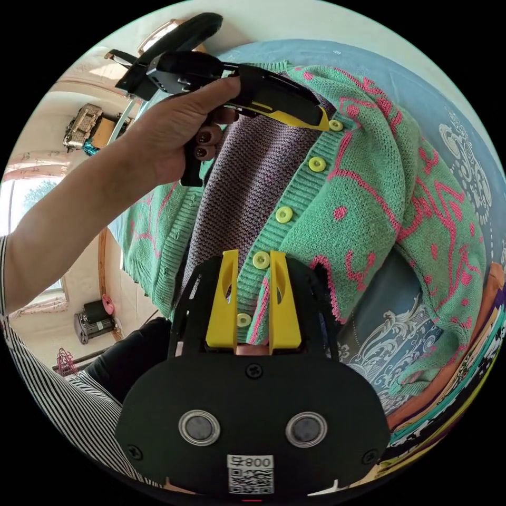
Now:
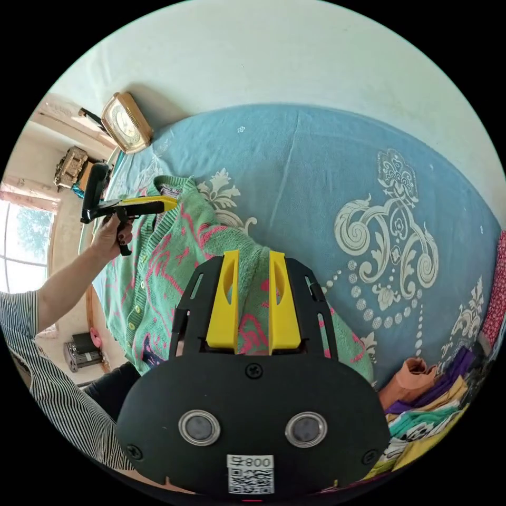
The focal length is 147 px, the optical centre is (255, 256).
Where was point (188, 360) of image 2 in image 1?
on the gripper
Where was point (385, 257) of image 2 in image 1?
out of view
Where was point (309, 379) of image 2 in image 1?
on the gripper
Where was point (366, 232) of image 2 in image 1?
out of view
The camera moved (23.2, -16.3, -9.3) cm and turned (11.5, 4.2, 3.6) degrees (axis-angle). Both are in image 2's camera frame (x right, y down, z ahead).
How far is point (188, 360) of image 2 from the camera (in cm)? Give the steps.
In image 1: it moves with the camera, so can't triangulate
Depth ≈ 4.5 cm
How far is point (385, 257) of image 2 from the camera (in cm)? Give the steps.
In image 1: out of view, so can't triangulate
Depth ≈ 19.1 cm
